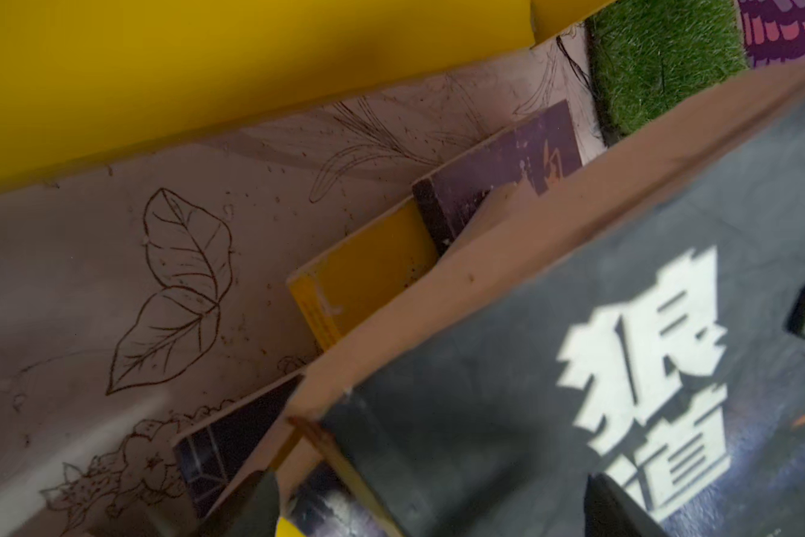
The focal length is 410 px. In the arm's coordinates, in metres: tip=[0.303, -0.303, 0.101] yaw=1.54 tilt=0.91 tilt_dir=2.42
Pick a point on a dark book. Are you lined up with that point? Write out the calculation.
Dark book: pixel (534, 151)
Going straight down, the gripper lands at: (425, 500)
Offset right in the image: about 0.117 m
Offset up in the image: about 0.133 m
Image right, in the arm's axes = (cos(yaw), sin(yaw)) = (cos(1.54), sin(1.54)) = (0.031, 1.000)
Image up, in the arm's axes = (-sin(yaw), cos(yaw)) = (-1.000, 0.031)
Move = offset right * image right + offset up * image up = 0.117 * (0.031, 1.000) + 0.133 * (-1.000, 0.031) = (-0.129, 0.121) m
Goal = tip + move = (0.303, -0.303) + (-0.129, 0.121) = (0.174, -0.182) m
Distance to move = sqrt((-0.129)^2 + 0.121^2) = 0.177 m
Lined up (within 0.02 m)? 0.177 >= 0.02, so no
